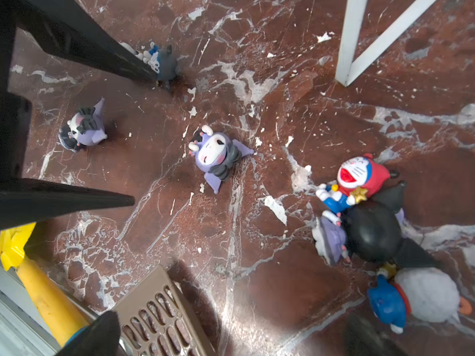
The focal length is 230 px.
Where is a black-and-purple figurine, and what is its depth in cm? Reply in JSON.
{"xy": [216, 150], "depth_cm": 18.9}
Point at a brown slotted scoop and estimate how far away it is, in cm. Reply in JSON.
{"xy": [169, 349], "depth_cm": 19.4}
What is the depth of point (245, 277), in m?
0.192
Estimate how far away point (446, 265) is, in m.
0.151
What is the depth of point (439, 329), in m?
0.145
